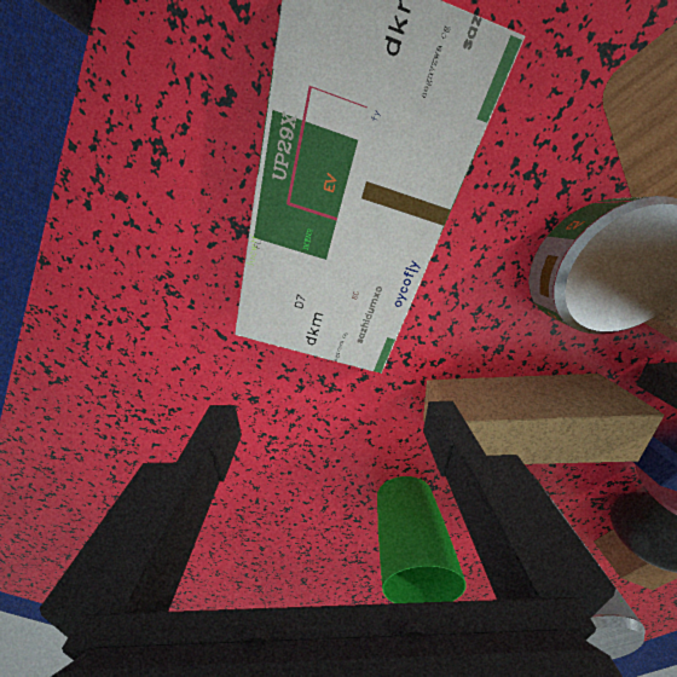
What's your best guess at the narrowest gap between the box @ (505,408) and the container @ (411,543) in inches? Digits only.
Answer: 3
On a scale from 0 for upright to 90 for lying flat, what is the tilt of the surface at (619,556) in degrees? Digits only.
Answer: 0
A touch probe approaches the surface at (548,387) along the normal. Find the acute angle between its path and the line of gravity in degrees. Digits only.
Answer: 90
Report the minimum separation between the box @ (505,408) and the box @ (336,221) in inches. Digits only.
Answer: 2
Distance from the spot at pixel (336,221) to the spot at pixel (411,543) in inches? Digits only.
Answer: 10
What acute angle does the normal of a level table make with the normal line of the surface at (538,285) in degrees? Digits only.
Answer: 90
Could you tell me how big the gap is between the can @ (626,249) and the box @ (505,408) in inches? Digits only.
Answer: 2
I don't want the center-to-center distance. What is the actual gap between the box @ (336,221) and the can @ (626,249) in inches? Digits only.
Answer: 3
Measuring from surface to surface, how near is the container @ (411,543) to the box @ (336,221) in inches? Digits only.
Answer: 6
